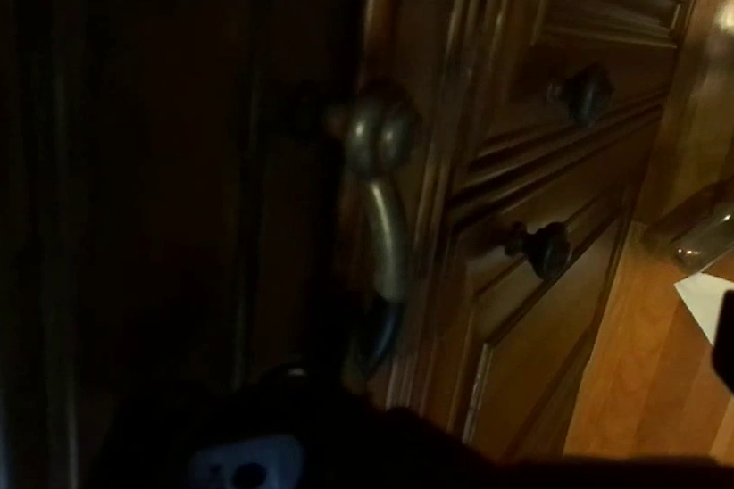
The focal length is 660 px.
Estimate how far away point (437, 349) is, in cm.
28.0
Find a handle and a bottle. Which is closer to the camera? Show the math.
Handle: pixel (546, 246), depth ≈ 31.8 cm
Bottle: pixel (713, 222), depth ≈ 84.4 cm
Comparison: 31.8 < 84.4
Closer to the camera: handle
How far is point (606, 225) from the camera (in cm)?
63.6
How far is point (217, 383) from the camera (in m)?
0.152
